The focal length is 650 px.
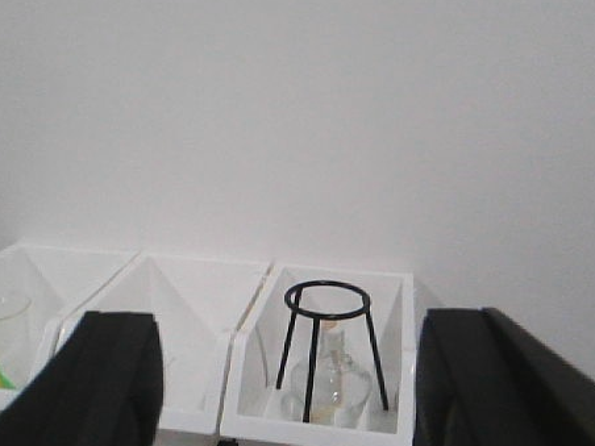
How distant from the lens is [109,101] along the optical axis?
71.0cm

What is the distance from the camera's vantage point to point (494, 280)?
0.71m

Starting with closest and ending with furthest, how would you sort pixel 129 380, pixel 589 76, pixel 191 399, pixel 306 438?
1. pixel 129 380
2. pixel 306 438
3. pixel 589 76
4. pixel 191 399

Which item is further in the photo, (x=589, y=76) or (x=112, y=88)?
(x=112, y=88)

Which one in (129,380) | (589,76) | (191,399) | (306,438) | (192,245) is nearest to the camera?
(129,380)

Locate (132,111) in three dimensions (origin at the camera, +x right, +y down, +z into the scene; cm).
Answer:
(-18.2, -12.3, 71.0)

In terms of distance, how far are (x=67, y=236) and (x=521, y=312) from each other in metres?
0.52

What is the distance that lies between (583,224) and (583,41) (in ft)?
0.60

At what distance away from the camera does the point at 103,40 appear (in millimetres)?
690

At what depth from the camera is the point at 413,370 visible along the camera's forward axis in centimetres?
54.1

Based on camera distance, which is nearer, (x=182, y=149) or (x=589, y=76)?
(x=589, y=76)

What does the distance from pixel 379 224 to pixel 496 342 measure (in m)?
0.61

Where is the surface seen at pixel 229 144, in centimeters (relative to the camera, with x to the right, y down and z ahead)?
(-7.4, -8.6, 70.5)

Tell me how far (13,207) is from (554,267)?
0.61 meters

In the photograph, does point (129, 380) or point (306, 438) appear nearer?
point (129, 380)

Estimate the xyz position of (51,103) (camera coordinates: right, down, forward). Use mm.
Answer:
(-275, -134, 721)

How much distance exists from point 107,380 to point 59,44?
2.244ft

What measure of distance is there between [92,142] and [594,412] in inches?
27.87

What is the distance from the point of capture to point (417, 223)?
2.301 ft

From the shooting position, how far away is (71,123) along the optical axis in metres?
0.72

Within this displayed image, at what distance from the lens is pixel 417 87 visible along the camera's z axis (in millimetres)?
657

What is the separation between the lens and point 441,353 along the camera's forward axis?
10.2 centimetres

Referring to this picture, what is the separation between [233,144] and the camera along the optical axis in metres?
0.70
